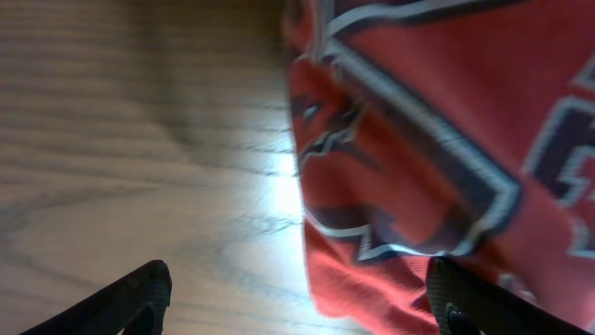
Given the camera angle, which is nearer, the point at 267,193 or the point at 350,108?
the point at 350,108

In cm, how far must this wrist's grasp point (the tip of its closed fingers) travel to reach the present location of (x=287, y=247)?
4.3

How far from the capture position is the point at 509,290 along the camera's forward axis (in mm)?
78

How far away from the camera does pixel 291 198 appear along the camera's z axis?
126 millimetres

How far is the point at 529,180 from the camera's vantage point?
67mm

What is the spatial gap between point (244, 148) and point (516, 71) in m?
0.087

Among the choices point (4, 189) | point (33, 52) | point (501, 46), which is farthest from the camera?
point (4, 189)

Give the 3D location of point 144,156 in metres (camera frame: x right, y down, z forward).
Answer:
(-0.063, -0.005, 0.122)

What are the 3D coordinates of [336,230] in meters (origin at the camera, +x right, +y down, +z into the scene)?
(0.010, 0.018, 0.086)

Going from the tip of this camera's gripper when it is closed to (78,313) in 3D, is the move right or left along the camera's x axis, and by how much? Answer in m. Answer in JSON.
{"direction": "left", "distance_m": 0.044}

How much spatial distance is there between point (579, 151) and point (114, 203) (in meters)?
0.160

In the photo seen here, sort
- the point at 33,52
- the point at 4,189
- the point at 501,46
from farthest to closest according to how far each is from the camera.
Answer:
the point at 4,189 > the point at 33,52 > the point at 501,46

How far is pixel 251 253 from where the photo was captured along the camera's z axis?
0.462 feet

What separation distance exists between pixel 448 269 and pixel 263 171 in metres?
0.072

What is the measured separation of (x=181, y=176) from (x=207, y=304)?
0.078 m

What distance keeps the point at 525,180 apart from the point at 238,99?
0.288 feet

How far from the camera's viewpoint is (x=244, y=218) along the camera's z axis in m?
0.132

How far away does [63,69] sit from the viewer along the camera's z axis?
0.107 m

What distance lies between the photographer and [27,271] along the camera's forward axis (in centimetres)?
15.9

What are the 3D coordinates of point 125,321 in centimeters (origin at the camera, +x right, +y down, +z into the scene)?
(-4.2, 3.7, 7.2)

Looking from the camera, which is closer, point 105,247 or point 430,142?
point 430,142

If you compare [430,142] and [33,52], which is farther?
[33,52]

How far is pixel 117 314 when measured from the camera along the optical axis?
0.225ft

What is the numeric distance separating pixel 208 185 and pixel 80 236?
0.075 meters

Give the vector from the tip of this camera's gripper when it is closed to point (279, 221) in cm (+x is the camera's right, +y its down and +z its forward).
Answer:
(-0.8, -1.0, 3.6)

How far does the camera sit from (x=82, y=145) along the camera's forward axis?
121 millimetres

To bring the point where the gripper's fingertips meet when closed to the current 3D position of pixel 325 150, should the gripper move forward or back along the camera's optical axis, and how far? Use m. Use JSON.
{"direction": "back", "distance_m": 0.017}
